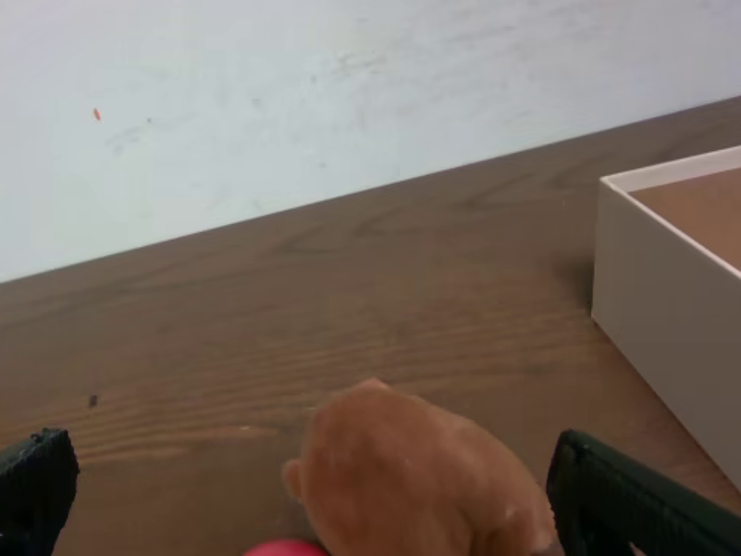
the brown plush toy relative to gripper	Right: 4 centimeters / down: 7 centimeters / forward: 6 centimeters
